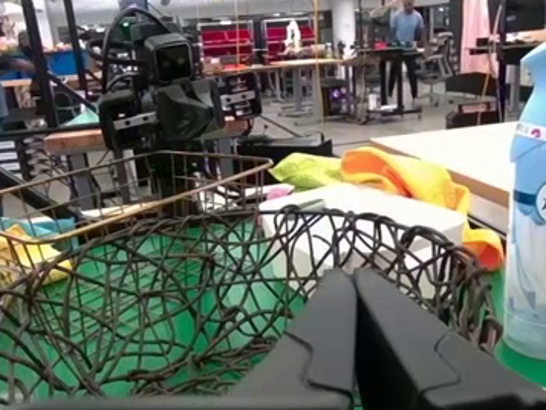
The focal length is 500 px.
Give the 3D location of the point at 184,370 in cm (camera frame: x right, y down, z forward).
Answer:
(-7.1, 13.3, 39.6)

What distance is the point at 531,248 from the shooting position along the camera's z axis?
0.35 m

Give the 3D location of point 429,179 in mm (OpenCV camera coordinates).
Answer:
(173, -28, 541)

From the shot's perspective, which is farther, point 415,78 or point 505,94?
point 415,78

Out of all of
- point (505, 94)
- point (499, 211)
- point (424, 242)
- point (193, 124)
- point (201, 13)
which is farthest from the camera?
point (201, 13)

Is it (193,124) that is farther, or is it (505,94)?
(505,94)

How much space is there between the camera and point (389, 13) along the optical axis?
5085 millimetres

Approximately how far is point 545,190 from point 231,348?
273mm

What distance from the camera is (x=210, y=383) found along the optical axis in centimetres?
37.9

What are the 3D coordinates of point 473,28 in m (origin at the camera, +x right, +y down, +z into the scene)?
(1.804, -1.588, 4.386)

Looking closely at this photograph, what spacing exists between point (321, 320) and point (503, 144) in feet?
3.54

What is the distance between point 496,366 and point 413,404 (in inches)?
0.47

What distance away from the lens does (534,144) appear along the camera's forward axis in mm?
336

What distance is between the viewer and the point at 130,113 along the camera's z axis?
56.4 cm

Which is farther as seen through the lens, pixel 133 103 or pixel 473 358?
pixel 133 103

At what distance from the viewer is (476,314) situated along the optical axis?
268 mm

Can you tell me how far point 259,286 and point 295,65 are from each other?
4.84m

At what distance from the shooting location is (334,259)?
1.352 feet

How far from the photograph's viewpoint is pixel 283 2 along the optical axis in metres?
5.04

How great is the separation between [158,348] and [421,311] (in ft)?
1.25

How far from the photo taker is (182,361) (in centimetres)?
40.1

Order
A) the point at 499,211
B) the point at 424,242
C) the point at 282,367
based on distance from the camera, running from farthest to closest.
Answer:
the point at 499,211 > the point at 424,242 > the point at 282,367

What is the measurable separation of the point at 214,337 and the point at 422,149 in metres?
0.77
